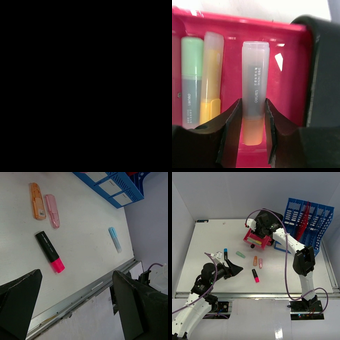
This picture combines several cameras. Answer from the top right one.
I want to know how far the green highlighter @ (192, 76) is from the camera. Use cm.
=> 15
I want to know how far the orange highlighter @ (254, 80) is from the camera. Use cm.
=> 13
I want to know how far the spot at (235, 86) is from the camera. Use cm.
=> 17
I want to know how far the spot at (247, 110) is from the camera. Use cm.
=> 13
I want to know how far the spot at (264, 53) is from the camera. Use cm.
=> 12
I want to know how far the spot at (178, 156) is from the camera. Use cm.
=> 4
